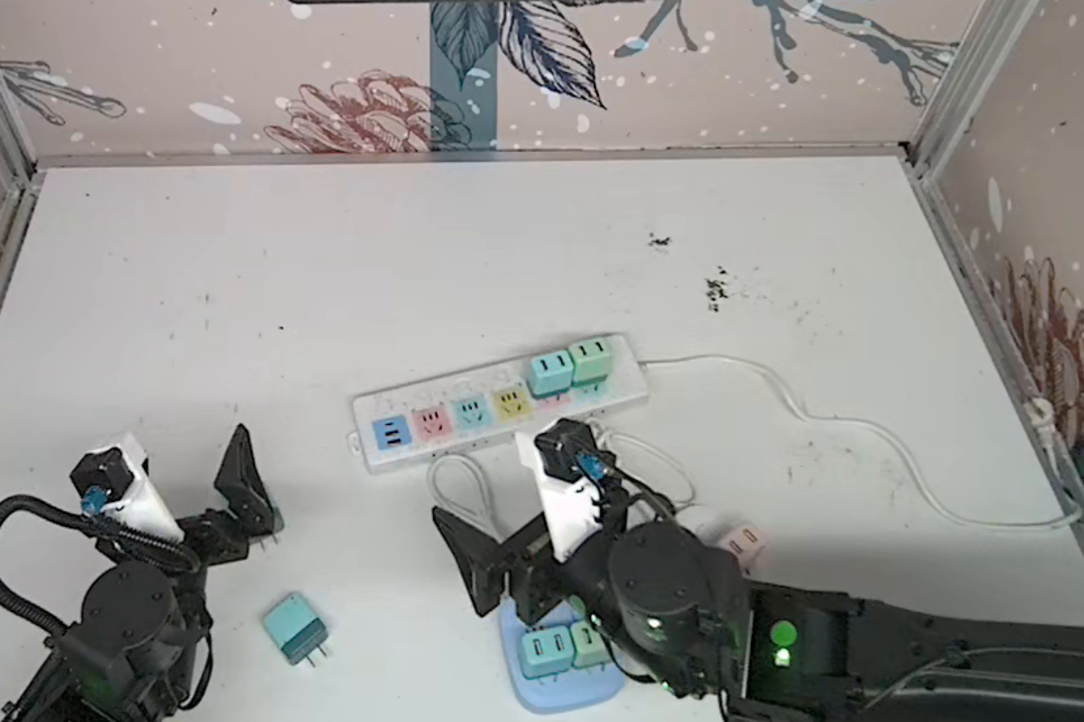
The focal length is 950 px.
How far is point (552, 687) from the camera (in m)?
0.80
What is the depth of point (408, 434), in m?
0.95
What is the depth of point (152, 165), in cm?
127.0
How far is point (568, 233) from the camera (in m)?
1.15
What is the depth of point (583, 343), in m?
0.96
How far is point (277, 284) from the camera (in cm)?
112.5
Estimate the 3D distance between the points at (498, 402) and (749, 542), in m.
0.27
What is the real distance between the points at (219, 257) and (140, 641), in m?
0.60
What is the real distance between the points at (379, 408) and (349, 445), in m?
0.05
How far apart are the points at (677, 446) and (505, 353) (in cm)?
20.2
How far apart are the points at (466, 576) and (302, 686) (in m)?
0.25
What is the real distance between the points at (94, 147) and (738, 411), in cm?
86.9
